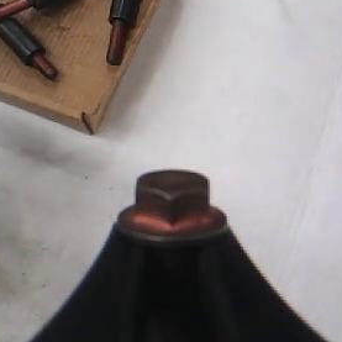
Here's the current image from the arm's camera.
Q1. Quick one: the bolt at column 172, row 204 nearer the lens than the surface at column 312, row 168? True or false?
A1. true

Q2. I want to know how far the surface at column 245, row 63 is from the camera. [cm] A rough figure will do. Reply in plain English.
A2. The surface at column 245, row 63 appears at a camera distance of 43 cm.

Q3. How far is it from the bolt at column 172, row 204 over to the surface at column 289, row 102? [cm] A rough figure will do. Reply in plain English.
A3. The distance of the bolt at column 172, row 204 from the surface at column 289, row 102 is about 33 cm.

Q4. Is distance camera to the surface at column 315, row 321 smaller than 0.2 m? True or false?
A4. false

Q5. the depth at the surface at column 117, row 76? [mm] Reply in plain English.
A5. Measured from the camera, the surface at column 117, row 76 is 392 mm away.

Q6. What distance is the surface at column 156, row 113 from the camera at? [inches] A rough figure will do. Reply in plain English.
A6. The camera sees the surface at column 156, row 113 at a depth of 17 in.

